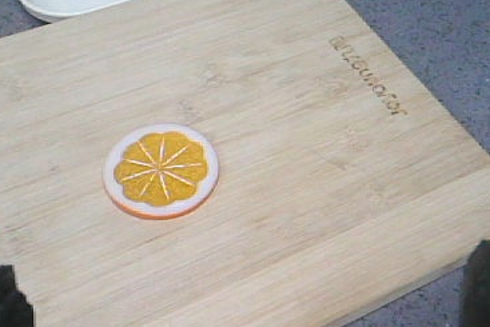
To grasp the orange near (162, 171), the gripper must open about 56 millimeters.
